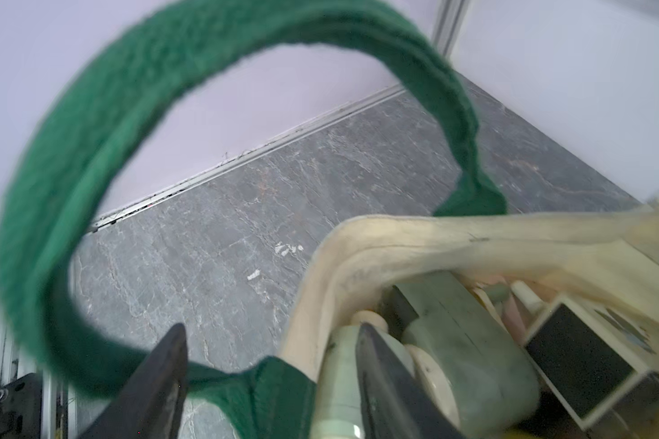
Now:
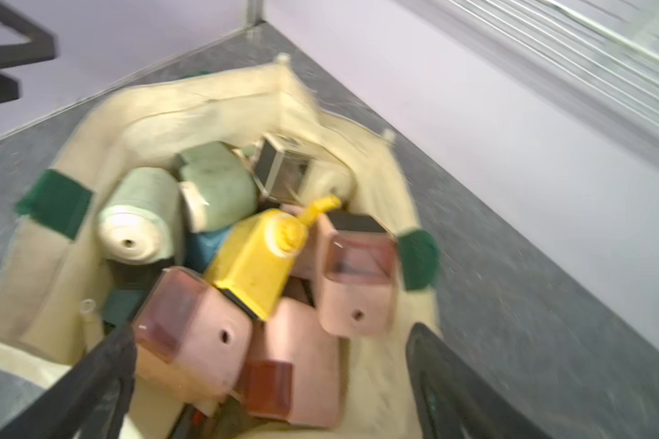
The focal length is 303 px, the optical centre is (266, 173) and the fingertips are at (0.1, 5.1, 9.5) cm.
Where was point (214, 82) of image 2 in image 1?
[503, 222]
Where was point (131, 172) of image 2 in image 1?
[345, 328]
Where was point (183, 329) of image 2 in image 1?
out of view
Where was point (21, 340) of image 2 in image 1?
out of view
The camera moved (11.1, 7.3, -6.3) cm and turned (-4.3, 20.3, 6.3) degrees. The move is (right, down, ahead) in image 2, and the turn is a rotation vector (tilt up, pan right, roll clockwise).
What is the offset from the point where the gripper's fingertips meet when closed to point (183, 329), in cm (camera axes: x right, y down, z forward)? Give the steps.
Match in image 1: out of view, so can't triangulate
Estimated depth ≈ 21.4 cm
Right of the camera ≈ -5.9 cm
Down from the camera ≈ 10.3 cm
From the fingertips = (right, down, depth) - fingertips = (-5.9, 10.3, 21.4) - (0.1, 5.1, 9.5) = (-6.0, 5.2, 11.9) cm
Between the fingers? no
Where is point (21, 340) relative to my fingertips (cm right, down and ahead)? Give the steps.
Match in image 1: out of view, so can't triangulate
Estimated depth ≈ 18.6 cm
Right of the camera ≈ -15.1 cm
Down from the camera ≈ 9.6 cm
From the fingertips = (right, down, depth) - fingertips = (-15.1, 9.6, 18.6) - (0.1, 5.1, 9.5) = (-15.2, 4.5, 9.1) cm
Between the fingers? no
